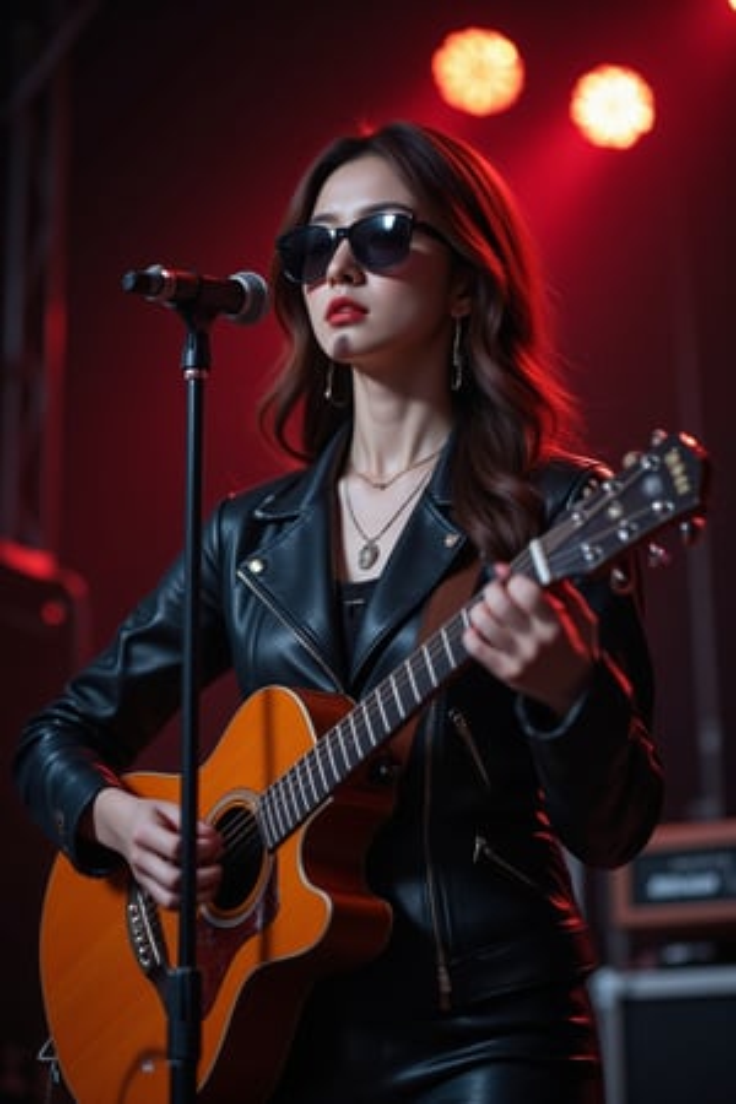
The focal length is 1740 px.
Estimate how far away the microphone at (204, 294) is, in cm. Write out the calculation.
Opposite edges: (122, 286), (269, 298)
True size across the line of sight ≈ 20.7 cm
Apparent size = √((269 − 122)² + (298 − 286)²) = 147 px
Distance = focal length × true size / apparent size = 1740 × 20.7 / 147 = 245.0 cm
